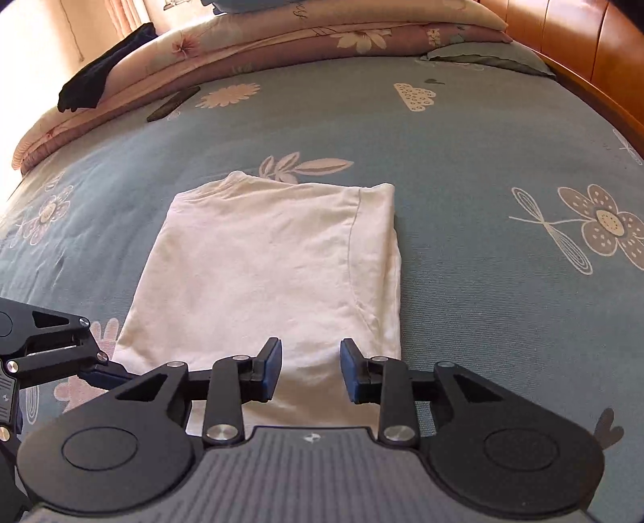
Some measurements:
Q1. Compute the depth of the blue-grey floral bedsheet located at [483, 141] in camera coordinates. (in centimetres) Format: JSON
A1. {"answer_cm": 33}

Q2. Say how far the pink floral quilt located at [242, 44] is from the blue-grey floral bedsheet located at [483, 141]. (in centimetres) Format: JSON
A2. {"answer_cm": 67}

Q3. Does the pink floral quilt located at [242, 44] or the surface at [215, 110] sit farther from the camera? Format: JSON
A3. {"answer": "pink floral quilt located at [242, 44]"}

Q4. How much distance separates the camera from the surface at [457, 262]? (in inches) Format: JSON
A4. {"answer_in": 9}

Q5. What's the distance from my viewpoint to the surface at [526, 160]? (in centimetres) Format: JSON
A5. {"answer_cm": 30}

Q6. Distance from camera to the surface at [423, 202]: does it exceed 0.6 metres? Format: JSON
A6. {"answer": false}

